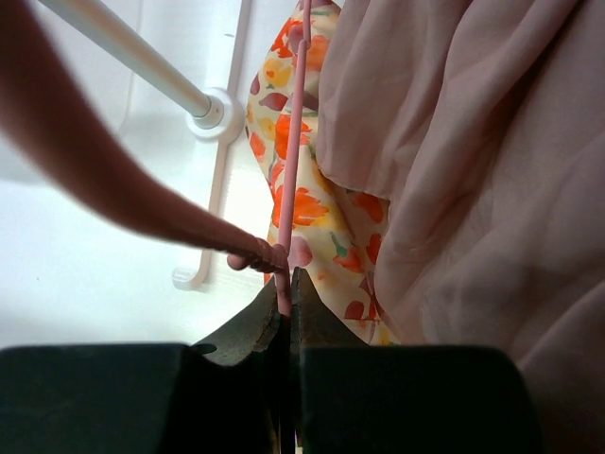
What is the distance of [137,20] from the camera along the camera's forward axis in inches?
17.50

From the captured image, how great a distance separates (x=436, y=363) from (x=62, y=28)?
1.993 ft

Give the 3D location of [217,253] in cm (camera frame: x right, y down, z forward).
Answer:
(-9.3, 2.6, 40.3)

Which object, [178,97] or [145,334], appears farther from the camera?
[145,334]

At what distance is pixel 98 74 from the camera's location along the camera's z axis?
0.459m

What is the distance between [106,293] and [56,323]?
8.0 cm

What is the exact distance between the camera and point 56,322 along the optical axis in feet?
1.473

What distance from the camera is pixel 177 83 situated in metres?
0.312

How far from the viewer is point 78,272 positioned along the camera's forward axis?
17.62 inches

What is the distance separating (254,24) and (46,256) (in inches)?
14.85

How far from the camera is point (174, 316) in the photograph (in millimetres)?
411

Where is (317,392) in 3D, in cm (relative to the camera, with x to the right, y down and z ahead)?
(0.1, 1.4, 3.1)

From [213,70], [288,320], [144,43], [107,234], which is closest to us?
[288,320]

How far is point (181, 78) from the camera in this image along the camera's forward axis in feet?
1.032

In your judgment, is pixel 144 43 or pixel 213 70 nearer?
pixel 144 43

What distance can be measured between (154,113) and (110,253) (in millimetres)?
173

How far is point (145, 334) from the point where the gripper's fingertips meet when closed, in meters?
0.335

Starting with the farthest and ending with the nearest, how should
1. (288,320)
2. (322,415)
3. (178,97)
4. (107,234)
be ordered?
1. (107,234)
2. (178,97)
3. (288,320)
4. (322,415)

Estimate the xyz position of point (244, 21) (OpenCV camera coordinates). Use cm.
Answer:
(-6.6, -22.9, 40.8)

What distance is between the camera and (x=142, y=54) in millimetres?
265

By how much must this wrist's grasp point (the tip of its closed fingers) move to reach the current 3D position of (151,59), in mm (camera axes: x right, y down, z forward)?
(-108, -146, 126)

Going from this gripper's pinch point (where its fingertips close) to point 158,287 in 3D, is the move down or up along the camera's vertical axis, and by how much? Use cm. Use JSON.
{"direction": "down", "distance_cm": 4.5}

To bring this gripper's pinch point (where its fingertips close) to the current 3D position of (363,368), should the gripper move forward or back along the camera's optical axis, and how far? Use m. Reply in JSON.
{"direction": "back", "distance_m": 0.116}

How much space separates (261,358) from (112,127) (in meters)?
0.469

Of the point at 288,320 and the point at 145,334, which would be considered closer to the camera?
the point at 288,320

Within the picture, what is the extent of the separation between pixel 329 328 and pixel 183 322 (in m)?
0.358

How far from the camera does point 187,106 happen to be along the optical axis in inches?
13.74
